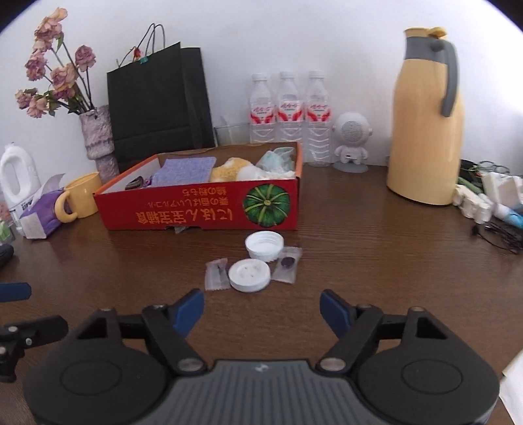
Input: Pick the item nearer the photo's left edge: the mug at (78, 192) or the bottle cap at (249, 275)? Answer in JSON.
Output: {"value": "the mug"}
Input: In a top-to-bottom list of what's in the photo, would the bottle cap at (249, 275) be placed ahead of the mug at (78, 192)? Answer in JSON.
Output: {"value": "no"}
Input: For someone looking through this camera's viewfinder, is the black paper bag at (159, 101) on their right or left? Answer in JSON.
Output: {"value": "left"}
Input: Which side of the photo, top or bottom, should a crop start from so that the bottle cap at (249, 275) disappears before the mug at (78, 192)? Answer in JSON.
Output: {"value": "bottom"}
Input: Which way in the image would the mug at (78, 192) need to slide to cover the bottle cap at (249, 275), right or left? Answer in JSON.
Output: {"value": "right"}
